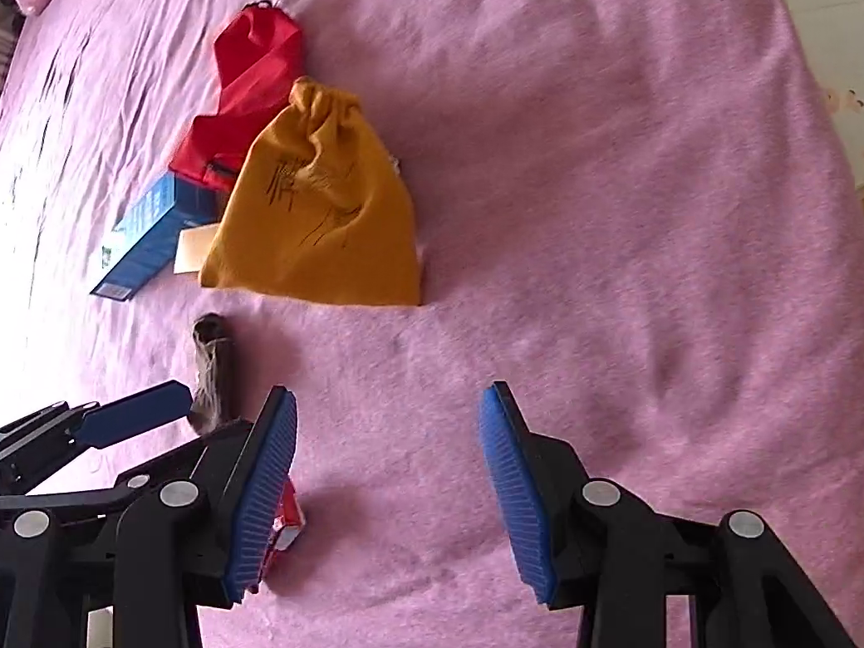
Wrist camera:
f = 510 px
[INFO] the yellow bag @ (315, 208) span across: 10.6 centimeters.
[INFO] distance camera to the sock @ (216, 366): 35.0 centimeters.
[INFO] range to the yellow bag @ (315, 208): 28.8 centimeters.
